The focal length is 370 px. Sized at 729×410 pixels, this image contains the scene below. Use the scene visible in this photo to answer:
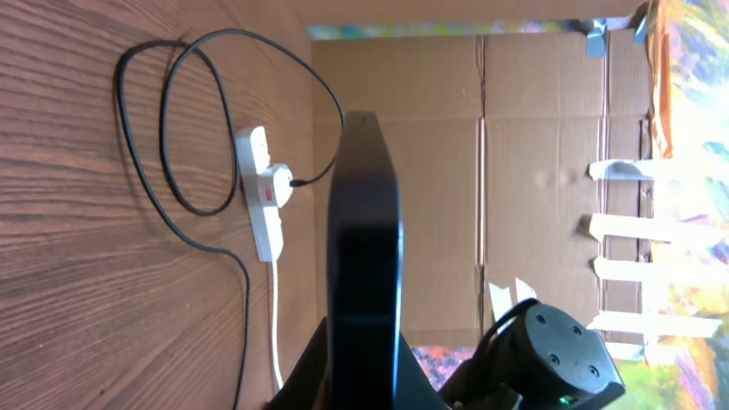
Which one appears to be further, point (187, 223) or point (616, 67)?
point (616, 67)

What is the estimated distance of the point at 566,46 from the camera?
3.068 feet

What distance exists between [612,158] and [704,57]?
0.332 metres

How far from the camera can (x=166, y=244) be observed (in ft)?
1.107

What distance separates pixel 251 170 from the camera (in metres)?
0.499

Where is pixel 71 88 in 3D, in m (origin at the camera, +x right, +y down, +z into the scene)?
(-0.191, -0.076, 0.238)

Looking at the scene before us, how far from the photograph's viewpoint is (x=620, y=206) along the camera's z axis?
0.941 meters

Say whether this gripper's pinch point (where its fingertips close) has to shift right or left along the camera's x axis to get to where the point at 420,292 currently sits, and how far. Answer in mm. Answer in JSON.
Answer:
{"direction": "right", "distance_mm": 147}

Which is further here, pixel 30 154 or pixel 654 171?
pixel 654 171

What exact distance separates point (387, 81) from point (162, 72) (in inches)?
27.88

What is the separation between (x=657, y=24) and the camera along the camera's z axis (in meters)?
0.920

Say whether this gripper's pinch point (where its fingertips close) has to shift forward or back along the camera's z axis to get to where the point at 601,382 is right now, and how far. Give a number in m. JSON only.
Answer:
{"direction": "forward", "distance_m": 0.118}

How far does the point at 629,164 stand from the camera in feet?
3.047

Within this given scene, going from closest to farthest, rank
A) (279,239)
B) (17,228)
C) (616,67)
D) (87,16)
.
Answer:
(17,228)
(87,16)
(279,239)
(616,67)

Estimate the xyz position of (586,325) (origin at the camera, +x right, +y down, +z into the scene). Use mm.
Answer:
(577, 313, 961)

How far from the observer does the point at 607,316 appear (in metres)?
0.960

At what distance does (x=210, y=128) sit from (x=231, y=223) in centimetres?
12.4

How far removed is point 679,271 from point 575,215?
0.991ft

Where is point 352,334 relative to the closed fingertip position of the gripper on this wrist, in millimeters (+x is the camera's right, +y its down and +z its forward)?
(-1, -14, -39)

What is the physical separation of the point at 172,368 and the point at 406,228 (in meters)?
0.700

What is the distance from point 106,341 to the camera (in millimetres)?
264

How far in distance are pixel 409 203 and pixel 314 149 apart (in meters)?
0.287

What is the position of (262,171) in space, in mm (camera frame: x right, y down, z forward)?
(-142, -47, 509)

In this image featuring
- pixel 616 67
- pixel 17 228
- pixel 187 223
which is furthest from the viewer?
pixel 616 67

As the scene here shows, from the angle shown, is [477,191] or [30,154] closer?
[30,154]

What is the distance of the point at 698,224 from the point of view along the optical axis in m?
0.932

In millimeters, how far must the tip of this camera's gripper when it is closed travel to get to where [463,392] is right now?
206
